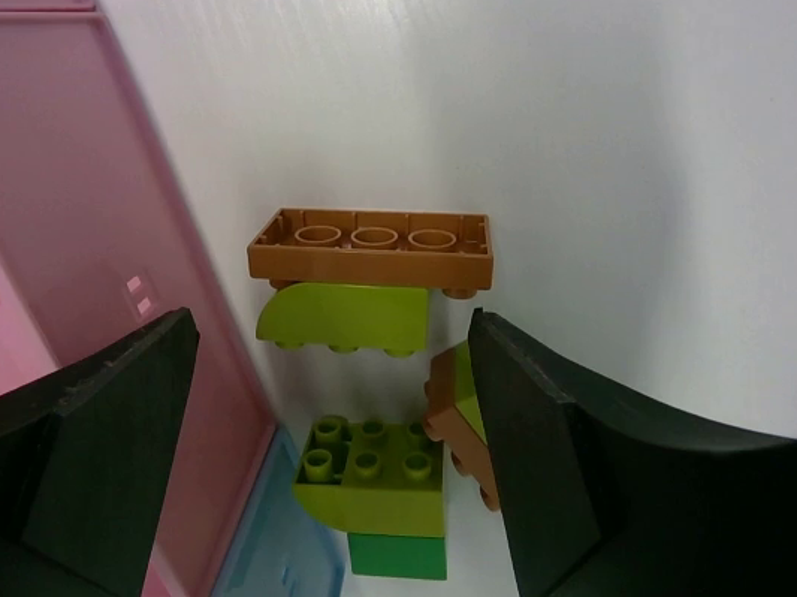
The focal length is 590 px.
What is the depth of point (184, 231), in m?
0.18
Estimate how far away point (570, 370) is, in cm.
10.2
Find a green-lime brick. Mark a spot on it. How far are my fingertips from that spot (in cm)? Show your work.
Where the fingertips would meet: pixel (330, 327), depth: about 14.9 cm
Green-lime brick: pixel (379, 555), depth: about 19.1 cm
Forward = object depth - fingertip depth = 19.1 - 14.9 = 4.2 cm
Right of the fingertips: about 1.4 cm
Down from the fingertips: about 8.0 cm
Straight-line distance = sqrt(forward^2 + right^2 + down^2) = sqrt(4.2^2 + 1.4^2 + 8.0^2) = 9.1 cm
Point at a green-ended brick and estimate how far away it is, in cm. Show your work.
Location: (370, 476)
Edge pixels: (297, 470), (442, 482)
Size in the image = sqrt((442 - 297)^2 + (482 - 470)^2) = 145 px
Physical size: about 4.7 cm
Depth = focal length * physical size / size in the image = 590 * 4.7 / 145 = 19.1 cm
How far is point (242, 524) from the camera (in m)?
0.17
